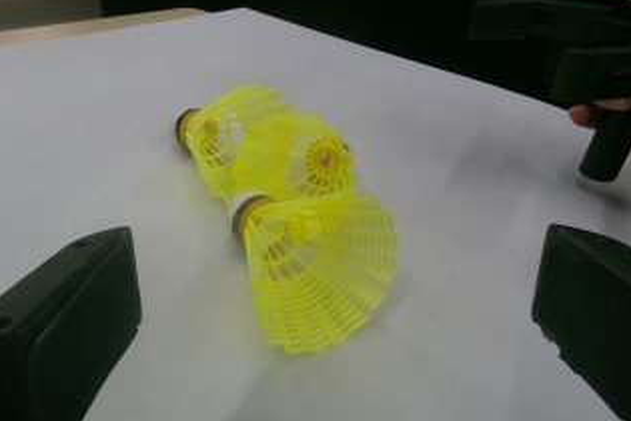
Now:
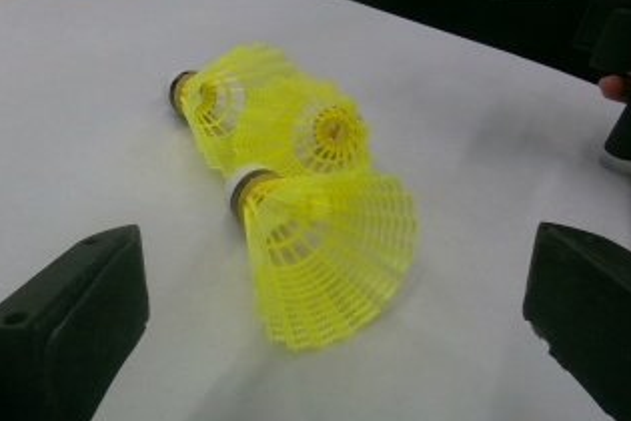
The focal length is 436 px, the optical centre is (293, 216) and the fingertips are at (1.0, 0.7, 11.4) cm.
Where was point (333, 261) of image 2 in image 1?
[325, 276]
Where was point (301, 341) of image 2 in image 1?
[297, 346]
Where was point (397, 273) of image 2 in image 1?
[382, 284]
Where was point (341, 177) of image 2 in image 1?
[329, 199]
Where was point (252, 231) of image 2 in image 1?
[252, 249]
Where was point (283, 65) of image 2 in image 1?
[278, 102]
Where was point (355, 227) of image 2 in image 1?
[344, 244]
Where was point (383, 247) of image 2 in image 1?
[369, 261]
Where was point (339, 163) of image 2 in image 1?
[331, 188]
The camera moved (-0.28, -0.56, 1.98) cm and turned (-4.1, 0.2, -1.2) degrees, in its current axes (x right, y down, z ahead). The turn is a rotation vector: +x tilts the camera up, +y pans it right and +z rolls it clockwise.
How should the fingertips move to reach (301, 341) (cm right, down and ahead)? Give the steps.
Same point in image 1: (297, 346)
Lens distortion: small
Without the rotation = (297, 346) rotated by (4.1, -0.2, 1.2) degrees = (293, 313)
Parallax in y = 313 - 341 = -28 px
Pixels from centre = 313 - 216 = 97 px
Depth = (focal length × move down - pixels from centre × move ahead) / parallax = (436 × (-0.56) - 97 × 1.98) / (-28) = (-244.16 - 192.06) / (-28) = -436.22 / (-28) = 15.6 cm
Right of the camera = (x - centre x) × depth / focal length = (301 - 293) × 15.6 / 436 = 0.3 cm
Down from the camera = (y - centre y) × depth / focal length = (341 - 216) × 15.6 / 436 = 4.5 cm
Offset = (right, down, depth) - fingertips = (0.3, 4.5, 15.6) - (1.0, 0.7, 11.4) = (-0.7, 3.8, 4.2) cm
Between the fingers? no
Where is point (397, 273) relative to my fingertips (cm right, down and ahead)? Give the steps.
Same point in image 1: (382, 284)
Lens distortion: small
Without the rotation = (382, 284) rotated by (4.1, -0.2, 1.2) degrees = (379, 254)
Parallax in y = 254 - 273 = -19 px
Pixels from centre = 254 - 216 = 38 px
Depth = (focal length × move down - pixels from centre × move ahead) / parallax = (436 × (-0.56) - 38 × 1.98) / (-19) = (-244.16 - 75.24) / (-19) = -319.4 / (-19) = 16.8 cm
Right of the camera = (x - centre x) × depth / focal length = (397 - 293) × 16.8 / 436 = 4.0 cm
Down from the camera = (y - centre y) × depth / focal length = (273 - 216) × 16.8 / 436 = 2.2 cm
Offset = (right, down, depth) - fingertips = (4.0, 2.2, 16.8) - (1.0, 0.7, 11.4) = (3.0, 1.5, 5.4) cm
Between the fingers? no
